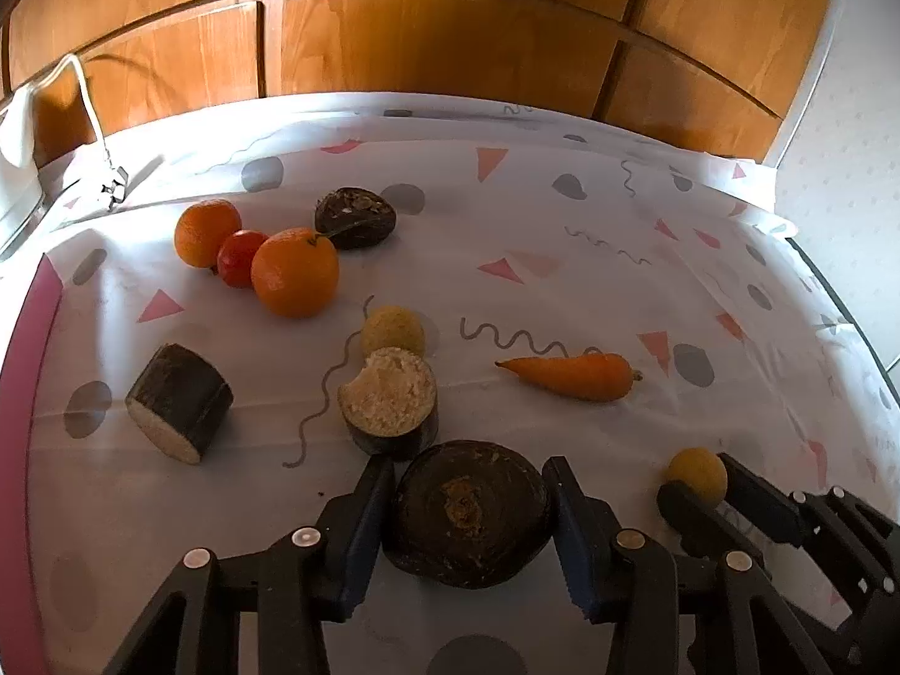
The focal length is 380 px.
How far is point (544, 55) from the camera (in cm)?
30.9
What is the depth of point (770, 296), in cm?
26.7
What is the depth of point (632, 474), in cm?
14.0
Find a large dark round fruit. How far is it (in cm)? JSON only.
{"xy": [470, 521], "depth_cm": 9.6}
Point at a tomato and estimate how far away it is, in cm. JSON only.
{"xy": [239, 248], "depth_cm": 14.7}
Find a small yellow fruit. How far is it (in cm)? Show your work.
Pixel: (392, 329)
Endpoints: (360, 333), (424, 330)
Size in the image = √((424 - 360)² + (333 - 330)²) = 64 px
True size ≈ 2.5 cm
Distance from the camera = focal length · true size / size in the image = 380 · 2.5 / 64 = 14.8 cm
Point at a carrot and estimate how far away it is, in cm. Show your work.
Pixel: (572, 375)
Endpoints: (567, 356), (567, 397)
Size in the image = 397 - 356 = 41 px
True size ≈ 1.7 cm
Distance from the camera = focal length · true size / size in the image = 380 · 1.7 / 41 = 15.8 cm
